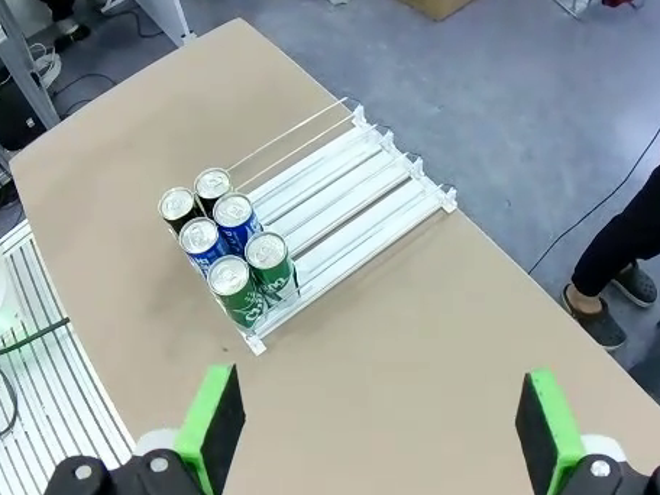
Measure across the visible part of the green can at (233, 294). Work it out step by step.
True size ≈ 4.8 cm
Endpoints: (220, 301), (255, 283)
Size in pixels = √((255 - 220)² + (301 - 283)²) = 39 px
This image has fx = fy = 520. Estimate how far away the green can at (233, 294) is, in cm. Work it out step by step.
Depth = focal length × true size / size in pixels = 520 × 4.8 / 39 = 64.0 cm
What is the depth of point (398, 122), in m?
2.064
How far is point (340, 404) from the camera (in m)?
0.667
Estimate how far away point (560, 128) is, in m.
2.051
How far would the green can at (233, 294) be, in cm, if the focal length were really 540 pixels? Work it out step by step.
Depth = focal length × true size / size in pixels = 540 × 4.8 / 39 = 66.5 cm
